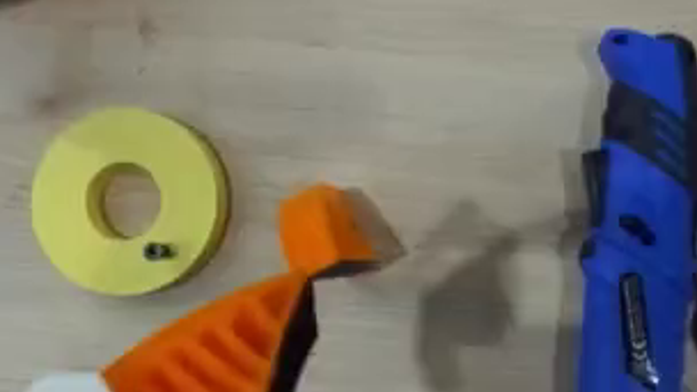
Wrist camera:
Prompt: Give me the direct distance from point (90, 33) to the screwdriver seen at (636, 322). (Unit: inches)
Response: Close to 11.7in.

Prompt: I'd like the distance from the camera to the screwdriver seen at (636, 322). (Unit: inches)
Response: I'd estimate 13.3in.

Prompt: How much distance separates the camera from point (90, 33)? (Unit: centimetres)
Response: Somewhere near 44.2cm.

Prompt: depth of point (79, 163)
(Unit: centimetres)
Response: Estimated at 42.2cm.

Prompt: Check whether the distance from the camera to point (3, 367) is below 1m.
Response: yes

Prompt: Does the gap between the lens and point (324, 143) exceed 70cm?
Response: no

